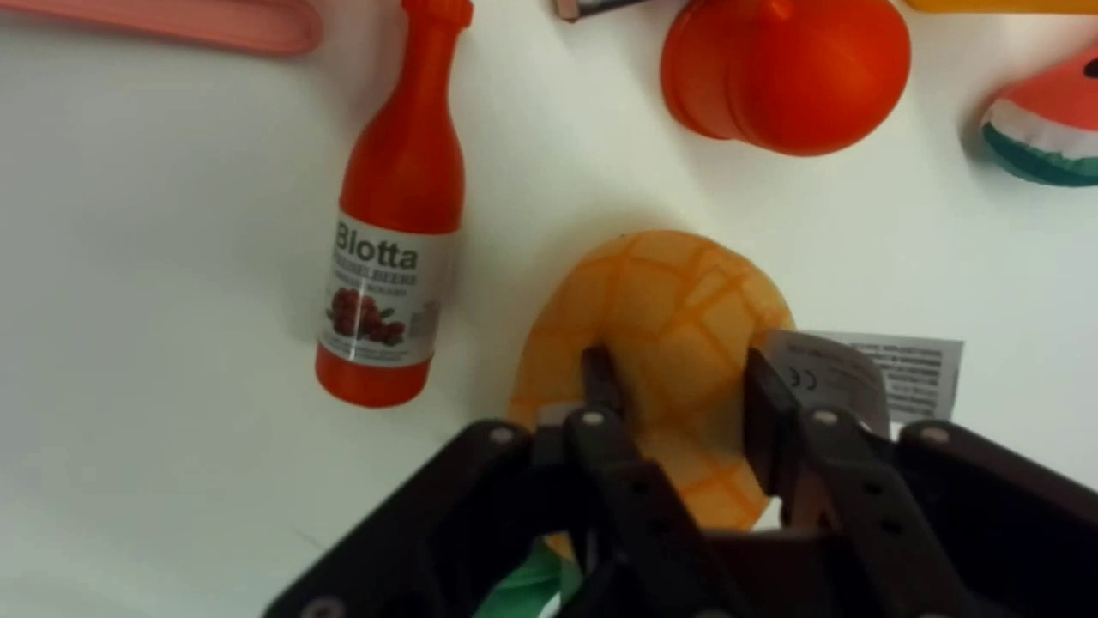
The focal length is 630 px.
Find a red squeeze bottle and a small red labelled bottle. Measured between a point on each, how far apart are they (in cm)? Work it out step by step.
Red squeeze bottle: pixel (807, 77), depth ≈ 14.0 cm
Small red labelled bottle: pixel (398, 232), depth ≈ 15.6 cm
Gap in the image plane ≈ 10.0 cm
Depth gap = 15.6 − 14.0 = 1.6 cm
Total distance = √(gap in the image plane² + depth gap²) = √(10.0² + 1.6²) = 10.1 cm
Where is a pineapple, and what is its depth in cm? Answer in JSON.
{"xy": [669, 318], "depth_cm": 15.5}
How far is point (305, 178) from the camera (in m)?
0.175
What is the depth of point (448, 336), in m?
0.206
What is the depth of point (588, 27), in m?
0.177
